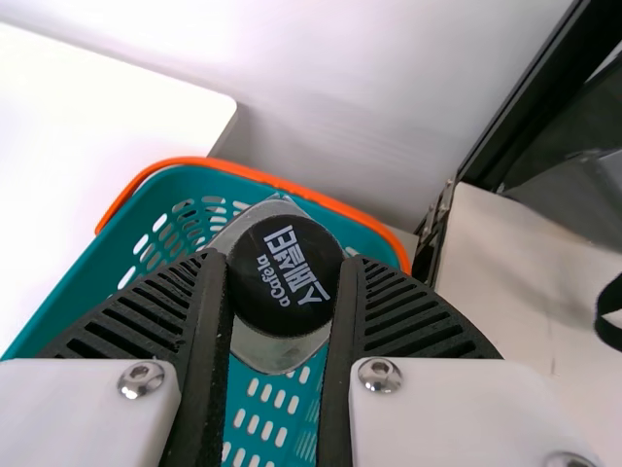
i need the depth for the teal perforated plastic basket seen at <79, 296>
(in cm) 31.6 cm
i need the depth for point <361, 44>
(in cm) 55.6 cm
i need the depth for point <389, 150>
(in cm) 71.3 cm
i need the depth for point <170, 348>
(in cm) 8.3 cm
